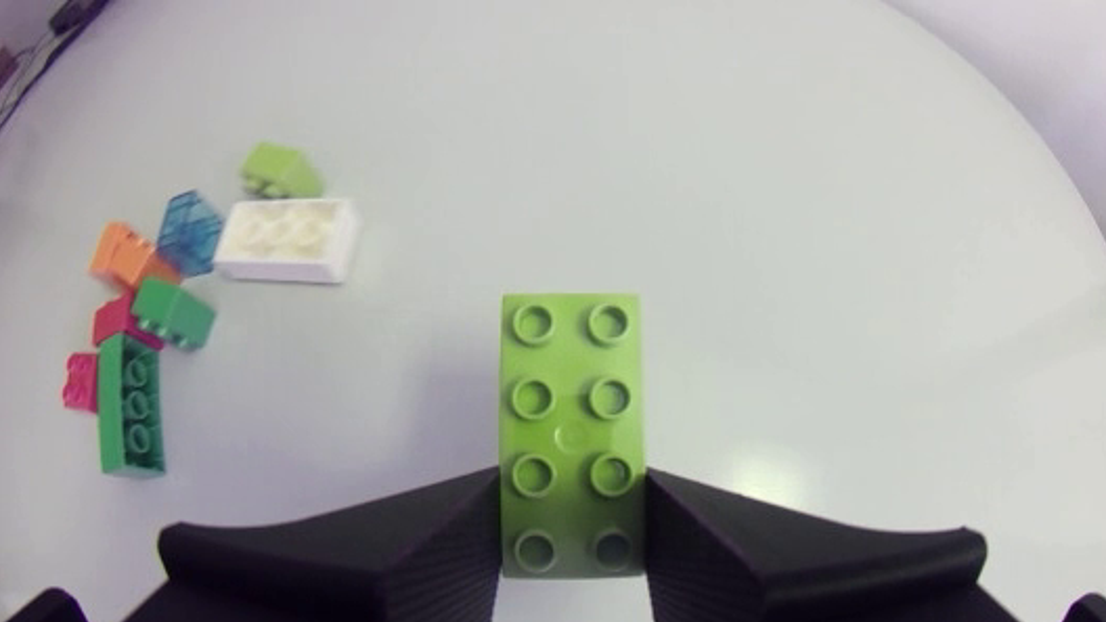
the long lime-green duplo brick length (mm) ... 63
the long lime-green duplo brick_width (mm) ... 31
